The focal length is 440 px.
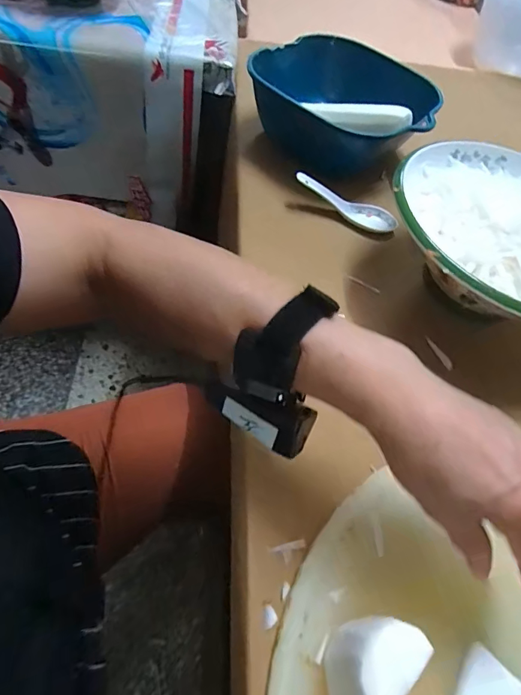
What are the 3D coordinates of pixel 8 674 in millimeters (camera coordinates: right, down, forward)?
(-195, 250, 376)

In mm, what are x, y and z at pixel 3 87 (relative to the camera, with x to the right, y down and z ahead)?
(-366, -373, 599)

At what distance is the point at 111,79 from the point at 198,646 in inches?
37.70

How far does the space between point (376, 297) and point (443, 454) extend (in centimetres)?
23.9

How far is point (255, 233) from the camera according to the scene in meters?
0.47

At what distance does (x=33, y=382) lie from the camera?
108.2 cm

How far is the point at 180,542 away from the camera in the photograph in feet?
3.07

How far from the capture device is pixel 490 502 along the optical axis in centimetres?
21.9

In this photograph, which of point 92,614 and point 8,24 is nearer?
point 92,614

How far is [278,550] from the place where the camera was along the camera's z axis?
0.30 m

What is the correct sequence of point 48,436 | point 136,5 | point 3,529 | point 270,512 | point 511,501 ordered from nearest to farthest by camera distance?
point 511,501 < point 270,512 < point 3,529 < point 48,436 < point 136,5

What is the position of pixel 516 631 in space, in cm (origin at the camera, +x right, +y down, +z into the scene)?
(16.1, 17.5, 29.4)

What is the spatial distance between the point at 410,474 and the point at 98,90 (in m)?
0.66

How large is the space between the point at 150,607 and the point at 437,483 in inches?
33.02

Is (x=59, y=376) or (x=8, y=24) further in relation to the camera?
(x=59, y=376)

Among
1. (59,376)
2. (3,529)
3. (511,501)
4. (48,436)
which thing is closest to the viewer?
(511,501)

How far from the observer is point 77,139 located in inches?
26.58

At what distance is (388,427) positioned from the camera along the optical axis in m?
0.23

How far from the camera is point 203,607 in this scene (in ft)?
2.92

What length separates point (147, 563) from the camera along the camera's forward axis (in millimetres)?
924

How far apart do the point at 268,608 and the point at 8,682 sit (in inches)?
9.40

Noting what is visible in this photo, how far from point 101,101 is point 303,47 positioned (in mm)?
307

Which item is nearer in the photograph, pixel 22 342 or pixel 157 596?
pixel 157 596
